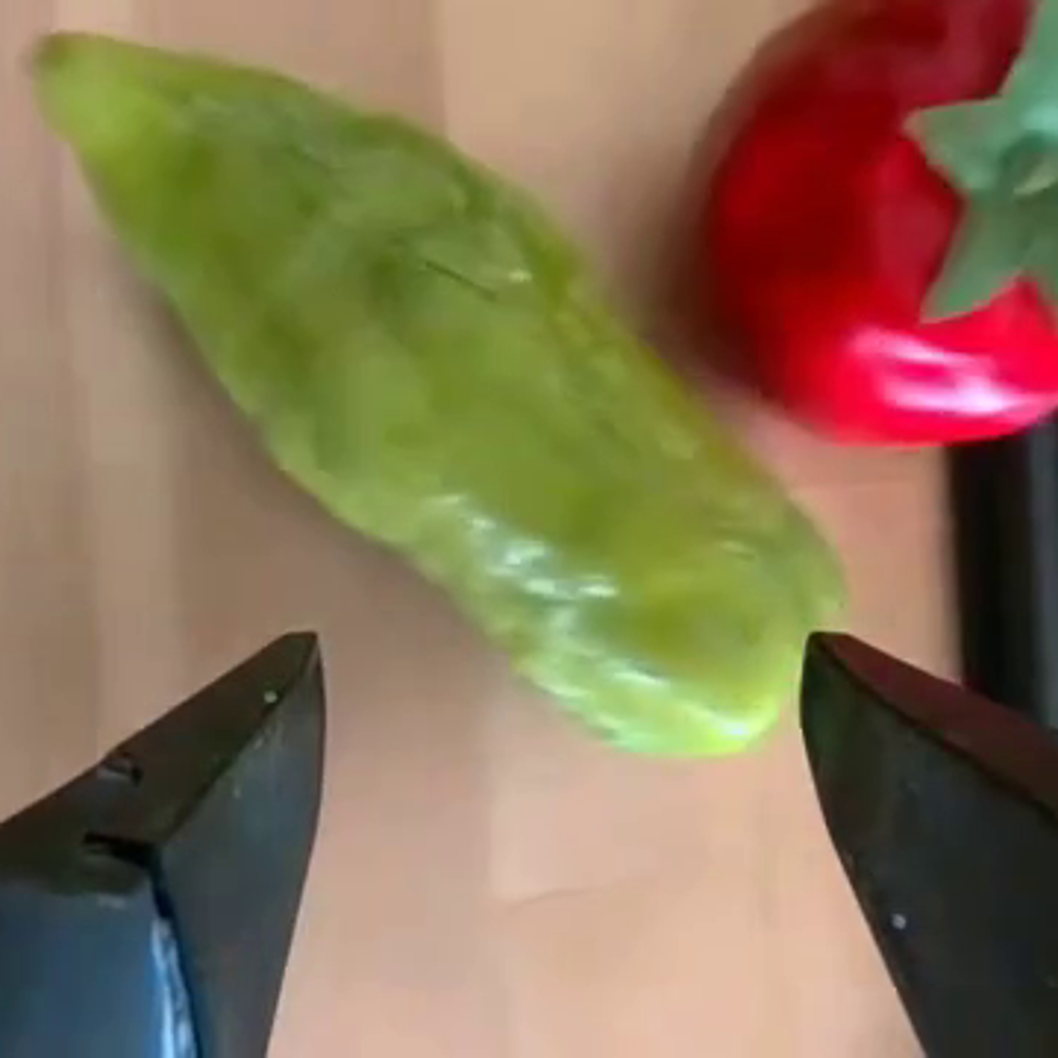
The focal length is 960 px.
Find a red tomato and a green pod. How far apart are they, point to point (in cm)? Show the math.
Red tomato: pixel (836, 210), depth ≈ 12.3 cm
Green pod: pixel (456, 398), depth ≈ 11.6 cm
Gap across the image ≈ 5.5 cm
Depth gap = 12.3 - 11.6 = 0.7 cm
Straight-line distance = √(gap across the image² + depth gap²) = √(5.5² + 0.7²) = 5.5 cm
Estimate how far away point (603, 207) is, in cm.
16.8
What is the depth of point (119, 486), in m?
0.143
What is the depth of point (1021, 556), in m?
0.178
